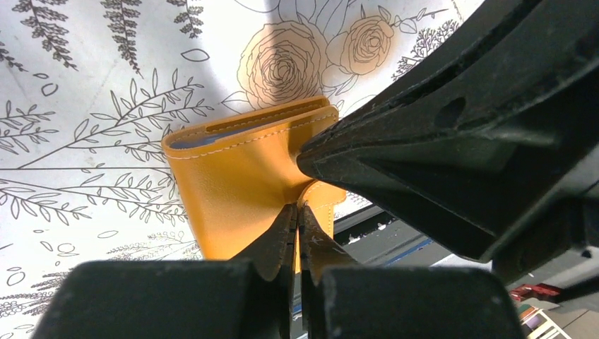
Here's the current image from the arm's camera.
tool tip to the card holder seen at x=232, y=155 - 45 mm
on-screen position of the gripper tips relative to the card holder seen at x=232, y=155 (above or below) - below
